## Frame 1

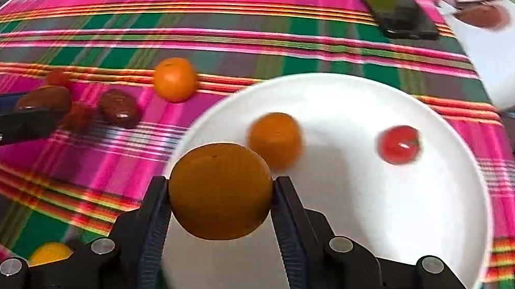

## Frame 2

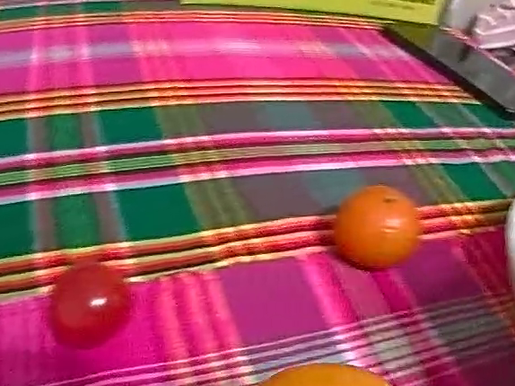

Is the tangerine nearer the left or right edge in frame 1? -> left
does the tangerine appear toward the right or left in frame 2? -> right
